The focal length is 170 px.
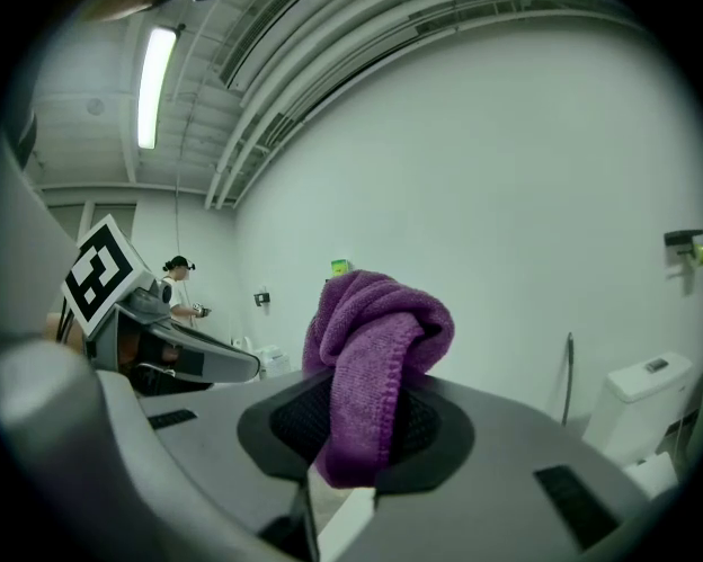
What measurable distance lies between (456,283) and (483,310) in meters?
0.158

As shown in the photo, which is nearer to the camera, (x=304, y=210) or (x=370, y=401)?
(x=370, y=401)

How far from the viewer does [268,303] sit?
5.618 feet

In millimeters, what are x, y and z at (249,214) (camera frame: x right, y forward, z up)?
(-1335, 1978, 867)

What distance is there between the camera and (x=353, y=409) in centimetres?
7.6

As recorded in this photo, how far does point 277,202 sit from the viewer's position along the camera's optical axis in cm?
150.7

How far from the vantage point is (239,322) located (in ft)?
7.536

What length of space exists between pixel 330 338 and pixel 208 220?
3.113 metres

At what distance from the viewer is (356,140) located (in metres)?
0.905

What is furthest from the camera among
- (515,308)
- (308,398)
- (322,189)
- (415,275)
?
(322,189)

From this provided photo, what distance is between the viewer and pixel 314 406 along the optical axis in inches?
3.03

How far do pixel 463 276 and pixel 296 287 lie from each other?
3.814ft

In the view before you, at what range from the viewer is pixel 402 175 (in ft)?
2.472

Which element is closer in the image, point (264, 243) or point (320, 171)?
point (320, 171)

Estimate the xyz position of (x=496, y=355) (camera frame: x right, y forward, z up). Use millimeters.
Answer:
(598, 545, -310)

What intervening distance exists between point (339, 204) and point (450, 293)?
81.1 centimetres

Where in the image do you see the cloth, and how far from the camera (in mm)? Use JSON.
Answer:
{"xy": [375, 345], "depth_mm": 85}

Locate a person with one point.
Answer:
(178, 291)

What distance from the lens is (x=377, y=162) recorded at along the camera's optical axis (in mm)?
831
